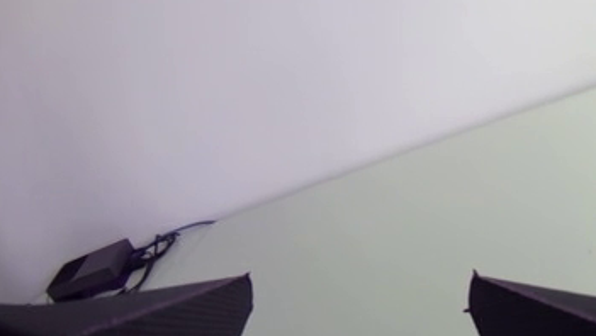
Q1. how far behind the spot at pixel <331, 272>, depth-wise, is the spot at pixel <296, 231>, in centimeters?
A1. 16.5 centimeters

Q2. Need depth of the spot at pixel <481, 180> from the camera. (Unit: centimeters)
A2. 58.4 centimeters

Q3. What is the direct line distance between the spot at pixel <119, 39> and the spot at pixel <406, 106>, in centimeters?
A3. 62.4 centimeters

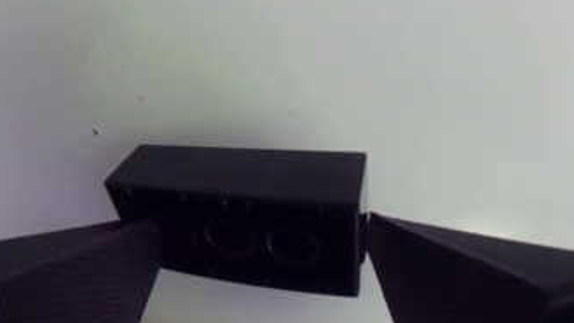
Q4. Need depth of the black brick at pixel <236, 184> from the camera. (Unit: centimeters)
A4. 9.3 centimeters

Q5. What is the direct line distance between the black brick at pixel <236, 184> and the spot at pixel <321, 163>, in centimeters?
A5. 2.2 centimeters

